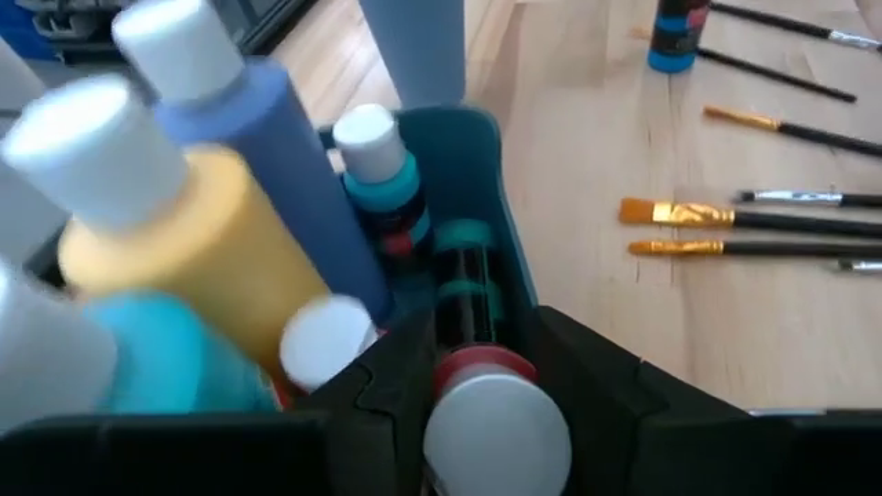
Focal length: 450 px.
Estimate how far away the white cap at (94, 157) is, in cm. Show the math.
True span ≈ 2.6 cm
Edges: (46, 194), (151, 114)
Apparent span = √((151 − 46)² + (194 − 114)²) = 132 px
Distance from the camera = focal length × true span ÷ apparent span = 450 × 2.6 ÷ 132 = 8.9 cm
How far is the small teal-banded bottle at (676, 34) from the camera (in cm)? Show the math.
True span ≈ 3.1 cm
Edges: (654, 29), (698, 39)
Apparent span = √((698 − 654)² + (39 − 29)²) = 45 px
Distance from the camera = focal length × true span ÷ apparent span = 450 × 3.1 ÷ 45 = 31.0 cm
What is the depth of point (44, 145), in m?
0.09
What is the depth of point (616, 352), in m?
0.08
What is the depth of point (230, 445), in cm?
3.5
